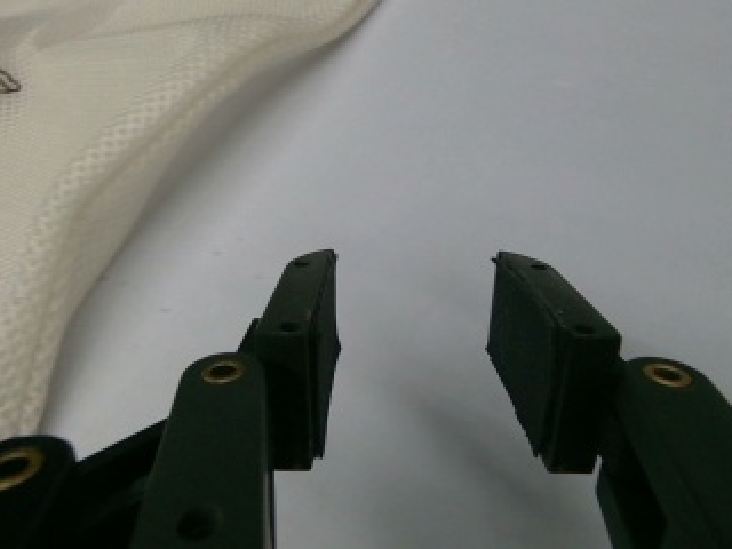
Estimate the camera's range to the surface at (207, 149).
Answer:
About 21.4 cm
How far off is the surface at (197, 186) from whoever took this picture?
Answer:
About 20.4 cm
Please tell me the depth of the surface at (577, 225) as seen from the camera.
Answer:
About 15.8 cm
Any idea how far the surface at (422, 289) is from the surface at (524, 387)?
Answer:
About 7.4 cm
Looking at this photo, what's the depth of the surface at (296, 273)?
Answer:
About 9.6 cm
For this image, is the surface at (422, 289) less than 40 cm away from the camera? (yes/no)
Answer:
Yes
